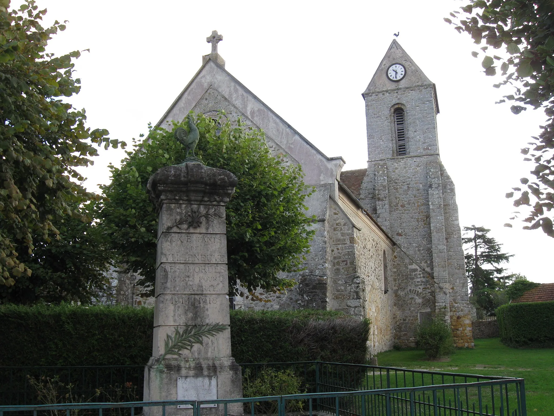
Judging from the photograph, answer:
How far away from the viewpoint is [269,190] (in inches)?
476

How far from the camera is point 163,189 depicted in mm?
6207

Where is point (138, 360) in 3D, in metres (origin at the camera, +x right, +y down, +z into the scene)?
(-2.36, 2.60, 9.02)

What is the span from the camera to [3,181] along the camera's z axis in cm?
603

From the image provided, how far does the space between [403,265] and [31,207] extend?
765 inches

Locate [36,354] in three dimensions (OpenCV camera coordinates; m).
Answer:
(-3.95, 2.41, 8.66)

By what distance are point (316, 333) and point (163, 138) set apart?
19.0ft

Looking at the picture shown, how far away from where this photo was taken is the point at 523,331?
20.3 metres

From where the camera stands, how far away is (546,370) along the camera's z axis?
41.7 ft

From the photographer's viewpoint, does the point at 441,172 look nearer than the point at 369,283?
No

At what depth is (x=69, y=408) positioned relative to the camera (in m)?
3.45

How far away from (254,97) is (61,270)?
7820 millimetres

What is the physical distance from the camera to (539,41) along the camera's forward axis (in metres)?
4.82

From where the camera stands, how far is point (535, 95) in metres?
4.62

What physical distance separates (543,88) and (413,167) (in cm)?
2121

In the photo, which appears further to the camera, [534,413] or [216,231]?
[534,413]

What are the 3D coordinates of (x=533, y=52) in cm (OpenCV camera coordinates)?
(221, -134, 454)

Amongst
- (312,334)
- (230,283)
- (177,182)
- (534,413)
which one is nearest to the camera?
(177,182)

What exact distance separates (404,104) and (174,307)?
22.8 m

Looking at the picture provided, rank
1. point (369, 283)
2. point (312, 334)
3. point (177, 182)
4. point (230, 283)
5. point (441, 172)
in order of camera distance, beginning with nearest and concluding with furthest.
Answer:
point (177, 182) < point (312, 334) < point (230, 283) < point (369, 283) < point (441, 172)

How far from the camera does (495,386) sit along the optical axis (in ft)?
31.1

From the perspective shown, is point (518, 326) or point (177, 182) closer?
point (177, 182)

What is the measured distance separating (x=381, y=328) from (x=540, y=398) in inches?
450
